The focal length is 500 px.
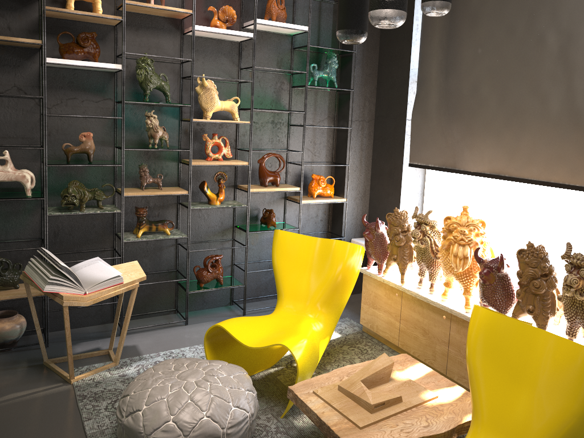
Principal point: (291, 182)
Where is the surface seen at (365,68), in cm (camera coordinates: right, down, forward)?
(68, -105, 465)

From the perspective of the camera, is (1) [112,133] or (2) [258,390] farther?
(1) [112,133]

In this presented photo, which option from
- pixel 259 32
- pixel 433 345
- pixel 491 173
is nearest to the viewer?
pixel 433 345

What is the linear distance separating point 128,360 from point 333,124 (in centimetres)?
268

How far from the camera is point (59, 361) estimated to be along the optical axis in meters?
3.30

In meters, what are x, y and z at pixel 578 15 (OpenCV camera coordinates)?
(1.74, -1.01, 3.07)

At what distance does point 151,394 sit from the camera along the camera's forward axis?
7.59 ft

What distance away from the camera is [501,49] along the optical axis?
139 inches

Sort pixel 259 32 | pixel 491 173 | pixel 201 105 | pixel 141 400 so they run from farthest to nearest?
1. pixel 259 32
2. pixel 201 105
3. pixel 491 173
4. pixel 141 400

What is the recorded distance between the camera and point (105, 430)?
2.61m

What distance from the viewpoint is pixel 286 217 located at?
463 centimetres

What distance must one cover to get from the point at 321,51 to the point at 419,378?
2904 millimetres

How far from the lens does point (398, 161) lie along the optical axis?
14.7ft

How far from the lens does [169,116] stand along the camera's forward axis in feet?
13.1

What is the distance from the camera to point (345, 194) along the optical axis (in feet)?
15.5

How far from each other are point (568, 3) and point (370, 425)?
2723 mm

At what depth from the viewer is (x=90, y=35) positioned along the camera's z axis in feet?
11.4

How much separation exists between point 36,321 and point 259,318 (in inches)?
56.7

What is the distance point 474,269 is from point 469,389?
29.8 inches

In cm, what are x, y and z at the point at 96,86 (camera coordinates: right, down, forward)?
(-143, -70, 370)

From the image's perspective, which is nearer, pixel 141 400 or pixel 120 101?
pixel 141 400

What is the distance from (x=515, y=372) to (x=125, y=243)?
2.94 m

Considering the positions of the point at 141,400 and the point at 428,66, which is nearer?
the point at 141,400
